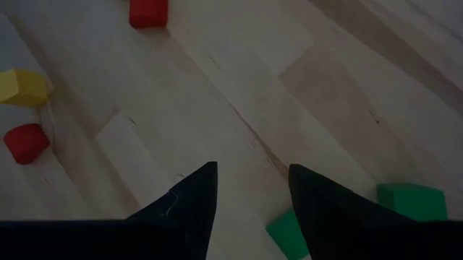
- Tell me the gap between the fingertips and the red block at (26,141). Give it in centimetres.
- My estimate: 27.0 centimetres.
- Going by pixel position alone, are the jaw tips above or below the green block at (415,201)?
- In the photo, the jaw tips are above the green block at (415,201).
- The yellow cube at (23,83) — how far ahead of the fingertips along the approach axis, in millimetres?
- 151 millimetres in the pointing direction.
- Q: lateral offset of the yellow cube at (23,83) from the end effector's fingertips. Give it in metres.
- For the yellow cube at (23,83): 0.231 metres to the left.
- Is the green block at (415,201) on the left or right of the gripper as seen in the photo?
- Going by the photo, right.
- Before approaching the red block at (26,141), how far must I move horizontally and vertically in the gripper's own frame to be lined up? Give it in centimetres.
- The sideways and vertical offset from the gripper's axis to the red block at (26,141) is 23.1 centimetres to the left and 4.2 centimetres down.
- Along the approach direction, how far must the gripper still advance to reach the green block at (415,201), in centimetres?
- Estimated 3.3 centimetres.
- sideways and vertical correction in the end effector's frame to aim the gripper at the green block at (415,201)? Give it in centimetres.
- The alignment correction needed for the green block at (415,201) in the gripper frame is 11.0 centimetres to the right and 4.2 centimetres down.
